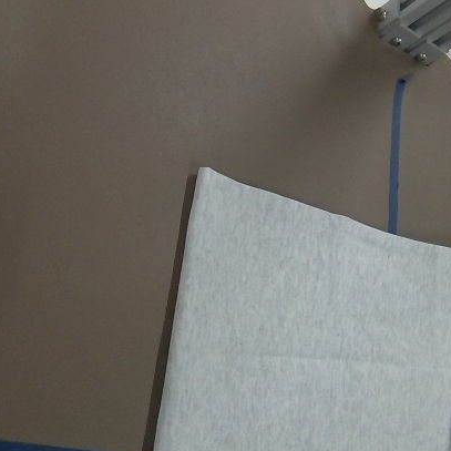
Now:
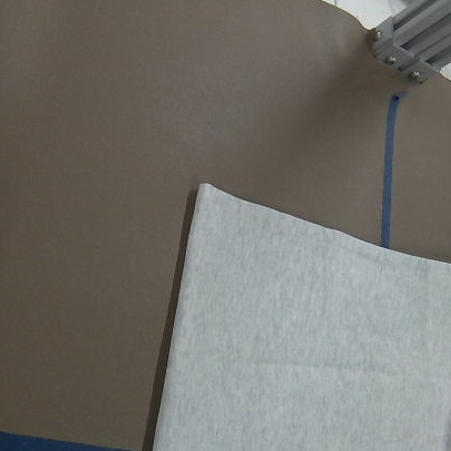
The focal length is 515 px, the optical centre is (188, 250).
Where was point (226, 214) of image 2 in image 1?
[228, 200]
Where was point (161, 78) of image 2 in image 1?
[158, 58]
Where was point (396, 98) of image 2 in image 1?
[402, 81]
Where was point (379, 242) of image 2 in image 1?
[386, 228]
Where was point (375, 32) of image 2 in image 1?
[380, 12]
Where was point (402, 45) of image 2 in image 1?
[409, 26]
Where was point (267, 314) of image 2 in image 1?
[272, 304]
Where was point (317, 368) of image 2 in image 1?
[324, 360]
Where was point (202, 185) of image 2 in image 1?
[202, 169]
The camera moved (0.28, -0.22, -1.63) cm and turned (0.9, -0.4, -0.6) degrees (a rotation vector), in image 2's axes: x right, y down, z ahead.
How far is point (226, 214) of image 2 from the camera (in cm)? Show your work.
Same point in image 1: (228, 200)
Lens distortion: small
Corrected for the turn = (228, 200) rotated by (-0.9, 0.4, 0.6) degrees = (232, 209)
Disparity in x = 232 − 226 = 6 px, too small to triangulate
Estimated depth ≈ 36.3 cm
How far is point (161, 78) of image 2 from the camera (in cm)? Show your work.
Same point in image 1: (158, 58)
Lens distortion: small
Corrected for the turn = (158, 58) rotated by (-0.9, 0.4, 0.6) degrees = (164, 67)
Disparity in y = 67 − 78 = -11 px
Pixels from centre = 67 − 250 = -183 px
Depth = (focal length × move down − pixels from centre × move ahead) / disparity = (515 × (-0.22) − (-183) × (-1.63)) / (-11) = (-113.3 − 298.29) / (-11) = -411.59 / (-11) = 37.4 cm
